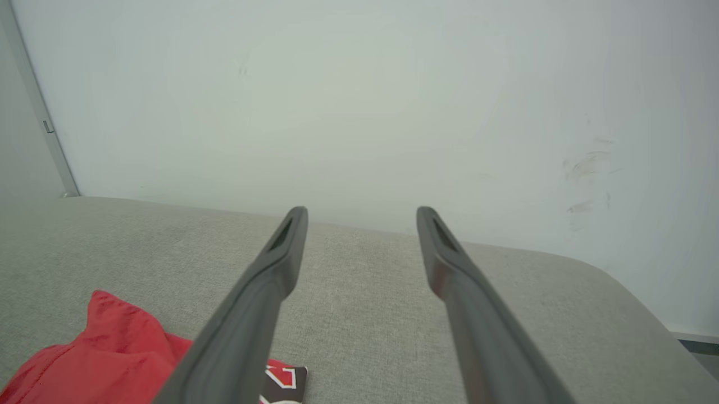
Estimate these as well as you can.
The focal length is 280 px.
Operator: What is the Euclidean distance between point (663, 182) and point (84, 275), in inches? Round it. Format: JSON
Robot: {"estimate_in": 38}
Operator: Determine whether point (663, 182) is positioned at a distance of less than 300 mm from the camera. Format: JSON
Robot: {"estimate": false}
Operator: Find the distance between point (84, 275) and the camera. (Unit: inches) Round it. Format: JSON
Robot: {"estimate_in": 13}
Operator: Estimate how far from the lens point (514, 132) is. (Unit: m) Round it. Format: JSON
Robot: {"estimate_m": 0.54}
